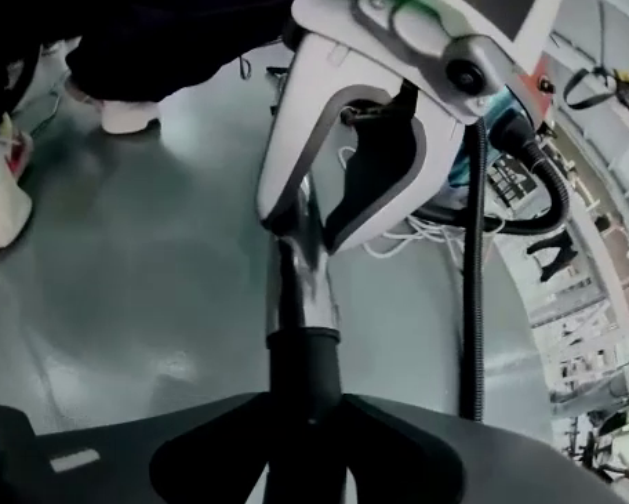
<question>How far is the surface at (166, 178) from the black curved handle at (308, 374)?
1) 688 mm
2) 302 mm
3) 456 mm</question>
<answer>2</answer>
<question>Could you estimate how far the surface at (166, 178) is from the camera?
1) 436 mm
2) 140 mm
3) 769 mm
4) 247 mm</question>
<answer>4</answer>
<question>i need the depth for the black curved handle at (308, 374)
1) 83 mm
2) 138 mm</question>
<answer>1</answer>
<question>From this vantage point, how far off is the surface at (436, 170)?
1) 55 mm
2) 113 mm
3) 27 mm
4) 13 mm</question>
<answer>2</answer>
